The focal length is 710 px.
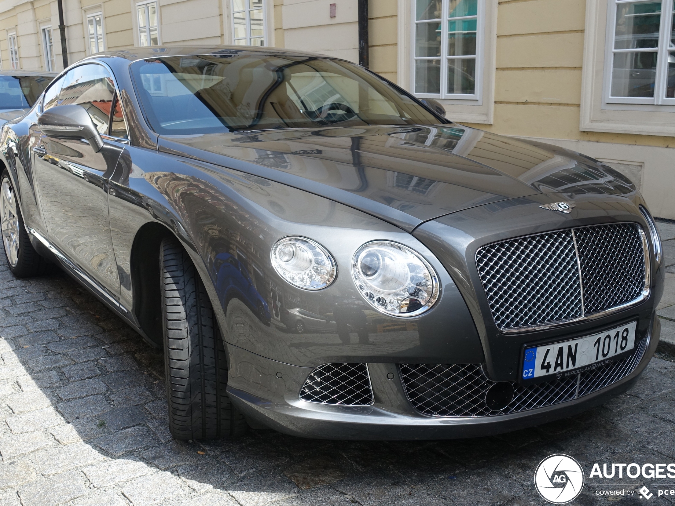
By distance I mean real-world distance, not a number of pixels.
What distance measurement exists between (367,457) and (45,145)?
2.72 metres

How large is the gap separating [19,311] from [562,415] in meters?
3.39

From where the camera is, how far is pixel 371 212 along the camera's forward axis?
2.22 meters

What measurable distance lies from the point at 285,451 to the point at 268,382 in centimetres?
51

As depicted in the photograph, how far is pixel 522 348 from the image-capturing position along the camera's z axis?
2198 millimetres

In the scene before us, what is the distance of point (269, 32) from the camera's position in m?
11.3

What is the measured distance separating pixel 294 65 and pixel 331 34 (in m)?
6.44

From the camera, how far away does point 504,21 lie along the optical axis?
7531 mm

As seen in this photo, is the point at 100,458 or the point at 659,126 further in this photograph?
the point at 659,126

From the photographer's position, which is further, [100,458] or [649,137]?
[649,137]

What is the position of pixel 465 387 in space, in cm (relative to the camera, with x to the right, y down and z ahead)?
(40, 42, 223)

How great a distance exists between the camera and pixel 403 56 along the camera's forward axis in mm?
8790

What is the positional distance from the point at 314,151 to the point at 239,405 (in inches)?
39.6

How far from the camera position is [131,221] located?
9.60 ft

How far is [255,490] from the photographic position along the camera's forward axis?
2.37 meters

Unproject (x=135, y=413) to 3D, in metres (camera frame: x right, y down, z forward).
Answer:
(-0.85, 0.67, 2.98)

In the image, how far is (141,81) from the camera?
11.0ft

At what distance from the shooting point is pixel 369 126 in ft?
11.2

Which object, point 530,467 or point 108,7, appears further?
point 108,7

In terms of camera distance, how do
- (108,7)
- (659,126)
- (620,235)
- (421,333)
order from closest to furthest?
(421,333) < (620,235) < (659,126) < (108,7)

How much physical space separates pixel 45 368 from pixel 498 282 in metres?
2.38

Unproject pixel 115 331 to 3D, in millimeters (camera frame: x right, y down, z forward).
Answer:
(-1252, 441, 4014)

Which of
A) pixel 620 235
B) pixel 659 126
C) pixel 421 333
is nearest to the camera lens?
pixel 421 333
